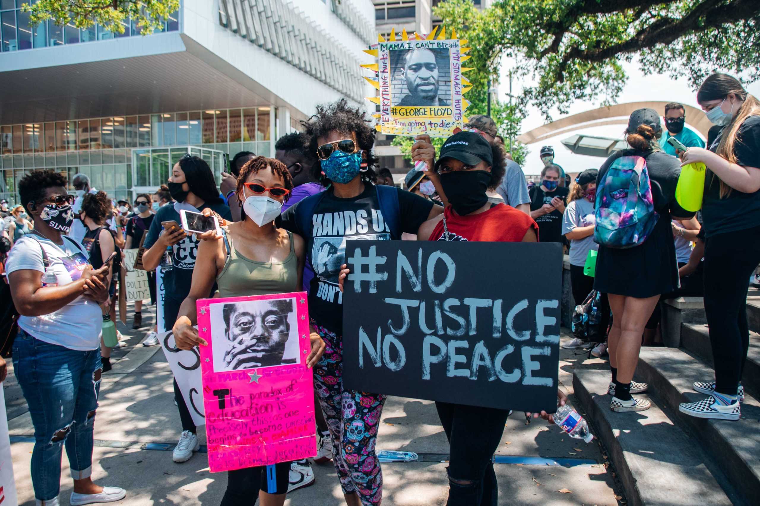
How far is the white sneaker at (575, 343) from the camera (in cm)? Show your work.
Edges: (561, 344), (590, 344)
True size across the view ~ 35.9 cm
Size in pixels = 590 - 561 = 29 px
Focal length ~ 530 px
Distance from the camera = focal length * true size / size in pixels = 530 * 35.9 / 29 = 656.1 cm
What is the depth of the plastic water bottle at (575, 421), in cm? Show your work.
Edges: (557, 409), (592, 439)
True size across the view ~ 18.9 cm
Size in pixels = sqrt((592 - 557)**2 + (439 - 409)**2) = 46 px
Distance from the camera = focal length * true size / size in pixels = 530 * 18.9 / 46 = 217.8 cm
